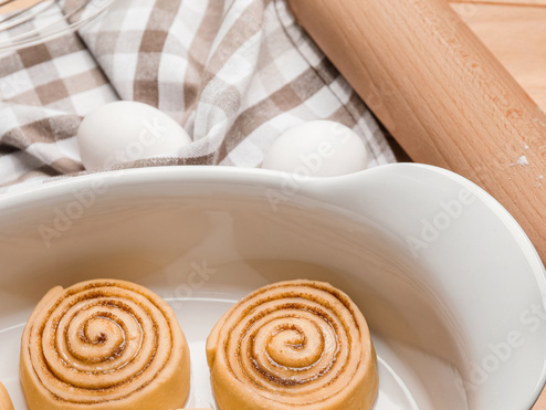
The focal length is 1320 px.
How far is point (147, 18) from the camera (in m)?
0.696
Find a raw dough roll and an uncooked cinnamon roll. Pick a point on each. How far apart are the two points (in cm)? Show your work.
Raw dough roll: pixel (292, 363), depth: about 58.0 cm
Uncooked cinnamon roll: pixel (101, 361), depth: about 57.9 cm
Gap across the image: about 8.4 cm
Depth gap = 58.0 - 57.9 = 0.1 cm
Total distance = sqrt(gap across the image^2 + depth gap^2) = sqrt(8.4^2 + 0.1^2) = 8.4 cm
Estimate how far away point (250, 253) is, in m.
0.607
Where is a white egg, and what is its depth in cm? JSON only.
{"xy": [127, 135], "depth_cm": 64.4}
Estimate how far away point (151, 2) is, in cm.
70.1
